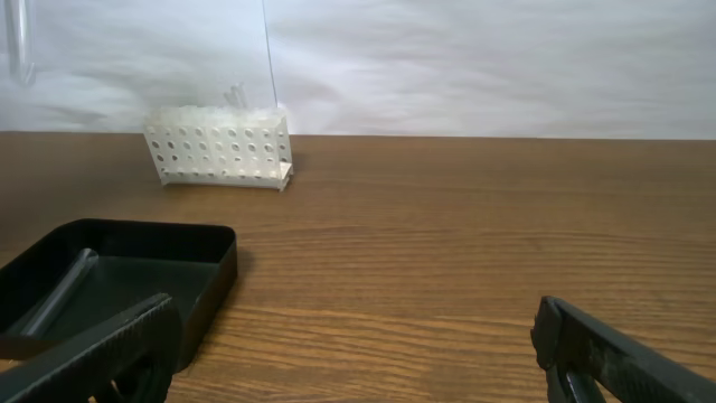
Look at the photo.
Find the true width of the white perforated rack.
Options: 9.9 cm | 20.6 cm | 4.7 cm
9.9 cm
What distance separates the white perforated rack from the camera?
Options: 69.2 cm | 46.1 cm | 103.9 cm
46.1 cm
